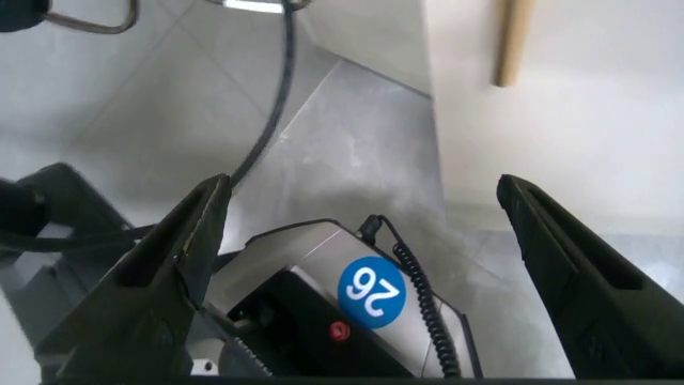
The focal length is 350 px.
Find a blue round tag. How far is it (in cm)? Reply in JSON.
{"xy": [371, 287], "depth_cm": 60.4}
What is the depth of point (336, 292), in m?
0.61
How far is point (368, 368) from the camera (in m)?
0.56
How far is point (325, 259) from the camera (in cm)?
63.4
